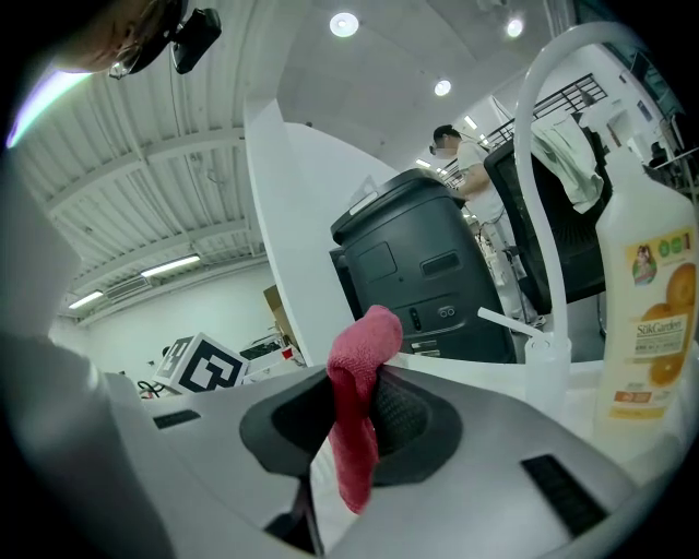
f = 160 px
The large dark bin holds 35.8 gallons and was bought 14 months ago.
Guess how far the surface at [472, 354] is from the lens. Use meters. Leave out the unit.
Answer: 0.480
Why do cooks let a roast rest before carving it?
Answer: Resting helps the meat keep its juices when it's cut.
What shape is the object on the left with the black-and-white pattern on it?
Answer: A cube
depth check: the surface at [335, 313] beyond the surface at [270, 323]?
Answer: Nope
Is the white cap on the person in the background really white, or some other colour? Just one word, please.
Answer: Black
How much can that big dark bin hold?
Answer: 35.8 gallons
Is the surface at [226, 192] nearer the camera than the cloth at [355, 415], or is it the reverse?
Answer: cloth at [355, 415]
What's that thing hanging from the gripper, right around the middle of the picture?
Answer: A pinkish-red cloth
